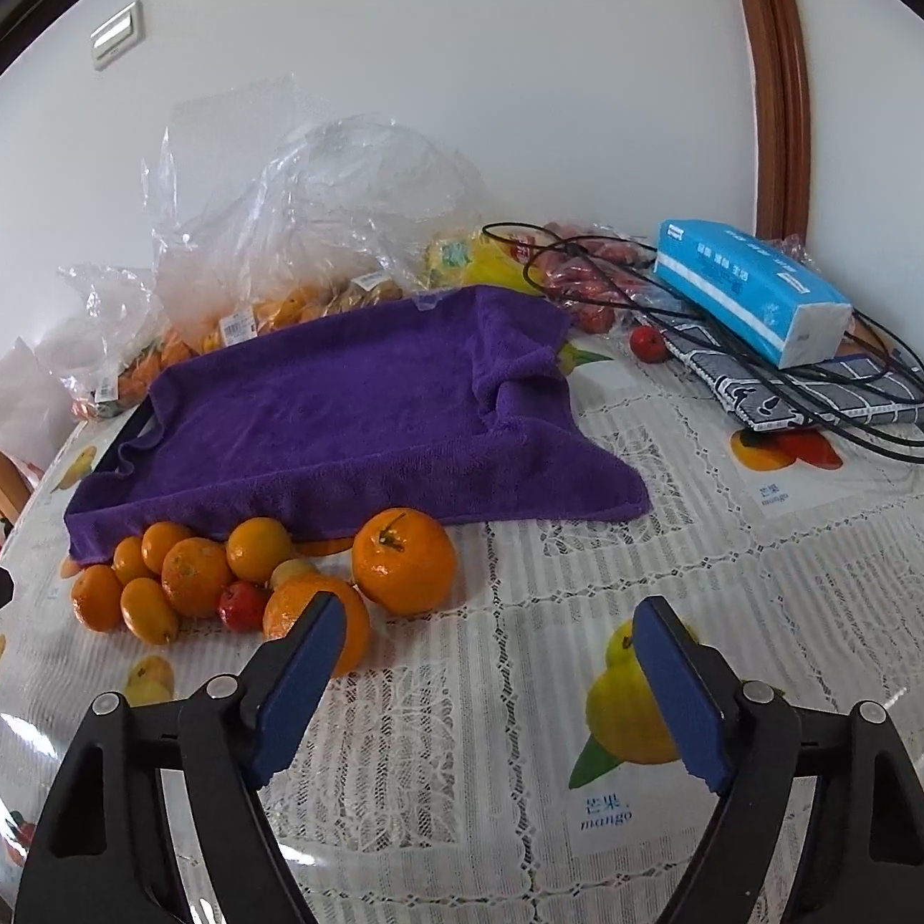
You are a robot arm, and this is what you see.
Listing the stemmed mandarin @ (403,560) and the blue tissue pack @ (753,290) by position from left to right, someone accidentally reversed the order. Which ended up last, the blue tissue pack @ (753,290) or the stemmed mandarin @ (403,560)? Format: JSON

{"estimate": "the stemmed mandarin"}

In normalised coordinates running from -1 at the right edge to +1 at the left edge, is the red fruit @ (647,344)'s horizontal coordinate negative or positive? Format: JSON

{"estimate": "negative"}

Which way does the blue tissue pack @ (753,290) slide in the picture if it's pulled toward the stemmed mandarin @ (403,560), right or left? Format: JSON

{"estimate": "left"}

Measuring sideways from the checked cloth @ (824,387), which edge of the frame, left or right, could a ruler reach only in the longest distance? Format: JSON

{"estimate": "left"}

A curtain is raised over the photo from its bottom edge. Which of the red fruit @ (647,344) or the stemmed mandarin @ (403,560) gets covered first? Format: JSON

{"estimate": "the stemmed mandarin"}

